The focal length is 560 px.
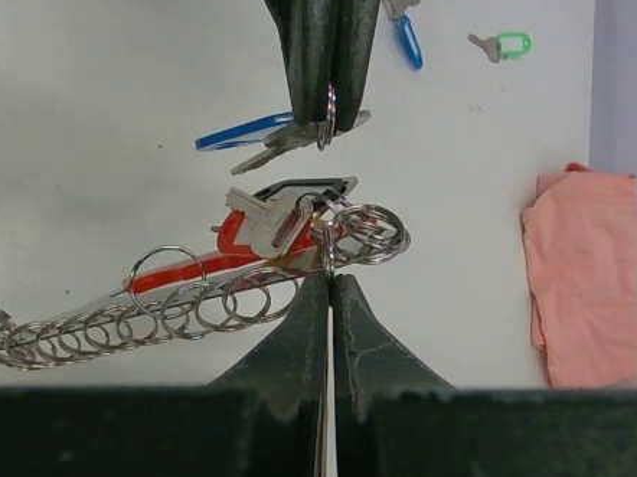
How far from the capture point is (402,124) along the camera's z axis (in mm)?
464

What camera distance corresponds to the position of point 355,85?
0.366 ft

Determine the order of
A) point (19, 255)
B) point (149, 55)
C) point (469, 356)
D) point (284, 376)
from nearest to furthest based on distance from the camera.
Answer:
point (284, 376) → point (19, 255) → point (149, 55) → point (469, 356)

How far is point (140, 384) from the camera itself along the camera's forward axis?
12.24 inches

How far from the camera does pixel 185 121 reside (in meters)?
0.34

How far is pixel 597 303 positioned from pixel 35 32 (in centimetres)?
55.5

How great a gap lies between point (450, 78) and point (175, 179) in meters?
0.30

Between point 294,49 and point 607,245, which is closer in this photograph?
point 294,49

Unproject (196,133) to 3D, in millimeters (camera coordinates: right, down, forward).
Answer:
(-73, -64, 341)

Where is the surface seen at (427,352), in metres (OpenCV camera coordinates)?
(0.090, 0.094, 0.465)

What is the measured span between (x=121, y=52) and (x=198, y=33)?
0.05m

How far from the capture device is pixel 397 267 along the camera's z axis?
0.45 metres

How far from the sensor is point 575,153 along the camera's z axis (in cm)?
66.6

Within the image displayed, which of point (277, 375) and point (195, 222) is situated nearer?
point (277, 375)

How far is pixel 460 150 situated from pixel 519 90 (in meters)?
0.14

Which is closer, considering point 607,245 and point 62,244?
point 62,244

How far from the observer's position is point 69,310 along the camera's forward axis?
28.8 cm

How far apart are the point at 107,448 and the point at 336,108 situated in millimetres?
91

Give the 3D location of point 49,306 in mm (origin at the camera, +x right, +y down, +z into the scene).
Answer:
(-133, 33, 284)

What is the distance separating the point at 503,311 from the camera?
0.54 m

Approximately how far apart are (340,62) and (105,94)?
0.770 ft

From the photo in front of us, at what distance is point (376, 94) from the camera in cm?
44.7

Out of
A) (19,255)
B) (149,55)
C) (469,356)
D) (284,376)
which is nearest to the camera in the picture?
(284,376)
